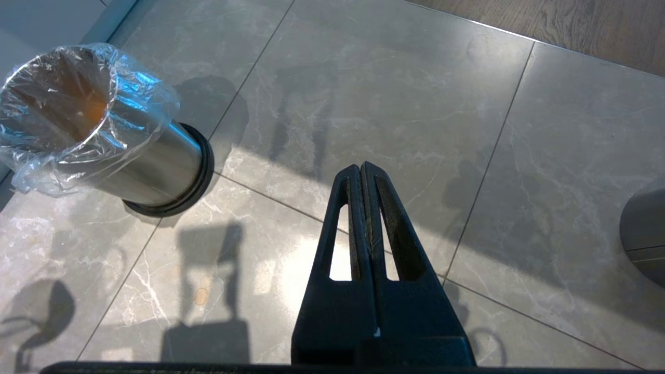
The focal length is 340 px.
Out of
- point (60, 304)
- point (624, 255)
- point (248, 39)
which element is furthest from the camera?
point (248, 39)

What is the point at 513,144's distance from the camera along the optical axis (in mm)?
696

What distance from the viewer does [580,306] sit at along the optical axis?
0.605 meters

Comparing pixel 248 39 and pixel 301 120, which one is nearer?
pixel 301 120

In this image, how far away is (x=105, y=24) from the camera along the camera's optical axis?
0.800 m

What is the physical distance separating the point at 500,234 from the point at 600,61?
1.519 feet

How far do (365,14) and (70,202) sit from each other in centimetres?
81.4

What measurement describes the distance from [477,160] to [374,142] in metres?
0.218

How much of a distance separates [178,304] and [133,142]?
0.352 m

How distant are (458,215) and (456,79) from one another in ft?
1.022

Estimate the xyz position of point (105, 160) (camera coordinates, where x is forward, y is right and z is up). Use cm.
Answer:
(47.5, -32.8, 4.3)

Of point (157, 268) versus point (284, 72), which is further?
point (284, 72)

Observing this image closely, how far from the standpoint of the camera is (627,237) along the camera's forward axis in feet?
2.035

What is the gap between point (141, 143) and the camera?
50.5 centimetres

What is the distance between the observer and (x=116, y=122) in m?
0.478

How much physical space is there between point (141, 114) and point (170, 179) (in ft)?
0.577

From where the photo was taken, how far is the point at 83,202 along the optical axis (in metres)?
0.751

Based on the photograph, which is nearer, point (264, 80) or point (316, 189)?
point (316, 189)

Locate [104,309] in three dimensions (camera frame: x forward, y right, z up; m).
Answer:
(0.685, -0.476, -0.246)

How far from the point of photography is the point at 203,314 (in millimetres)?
664

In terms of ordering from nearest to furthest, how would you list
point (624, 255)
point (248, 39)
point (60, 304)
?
point (624, 255) < point (60, 304) < point (248, 39)

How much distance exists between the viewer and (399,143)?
0.722 metres

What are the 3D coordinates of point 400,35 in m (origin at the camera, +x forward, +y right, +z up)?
(0.795, 0.156, 0.370)
